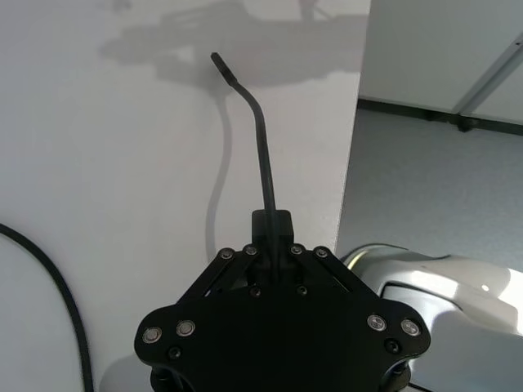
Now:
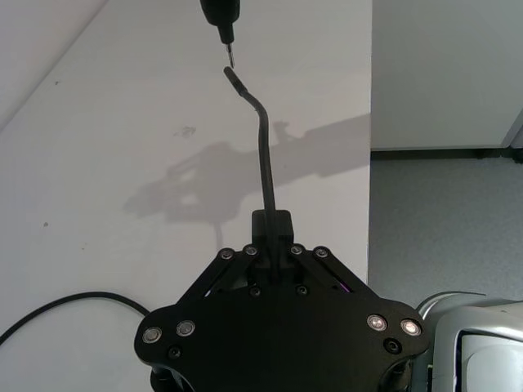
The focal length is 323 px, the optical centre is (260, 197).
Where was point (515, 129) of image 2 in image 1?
[469, 96]
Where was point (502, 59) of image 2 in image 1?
[483, 16]
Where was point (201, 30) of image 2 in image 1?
out of view
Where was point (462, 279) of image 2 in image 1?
[391, 233]
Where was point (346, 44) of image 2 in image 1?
out of view
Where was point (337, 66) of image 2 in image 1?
out of view
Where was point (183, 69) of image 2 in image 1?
out of view
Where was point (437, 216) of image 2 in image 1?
[381, 170]
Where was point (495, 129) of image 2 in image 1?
[452, 93]
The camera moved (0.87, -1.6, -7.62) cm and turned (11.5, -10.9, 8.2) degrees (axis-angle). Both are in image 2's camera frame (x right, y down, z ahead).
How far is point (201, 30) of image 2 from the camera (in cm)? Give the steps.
Match in image 1: out of view, so can't triangulate
Depth ≈ 57.2 cm
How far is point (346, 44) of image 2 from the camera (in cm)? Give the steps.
Match in image 1: out of view, so can't triangulate
Depth ≈ 47.3 cm
